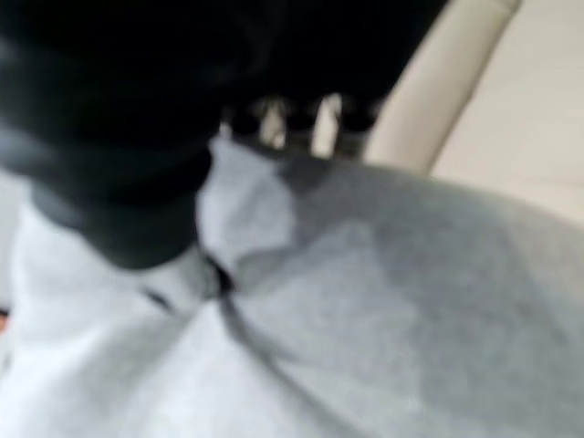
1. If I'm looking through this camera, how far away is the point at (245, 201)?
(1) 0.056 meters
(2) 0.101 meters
(2)
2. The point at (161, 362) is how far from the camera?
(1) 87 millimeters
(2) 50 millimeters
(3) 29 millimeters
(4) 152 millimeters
(1)
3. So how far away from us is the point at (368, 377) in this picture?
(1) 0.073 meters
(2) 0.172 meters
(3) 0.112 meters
(1)
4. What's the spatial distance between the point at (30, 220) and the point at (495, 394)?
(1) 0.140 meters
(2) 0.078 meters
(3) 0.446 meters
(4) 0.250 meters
(1)
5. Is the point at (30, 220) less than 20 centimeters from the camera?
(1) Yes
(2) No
(1)
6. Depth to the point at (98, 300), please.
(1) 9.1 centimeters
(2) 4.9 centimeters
(1)
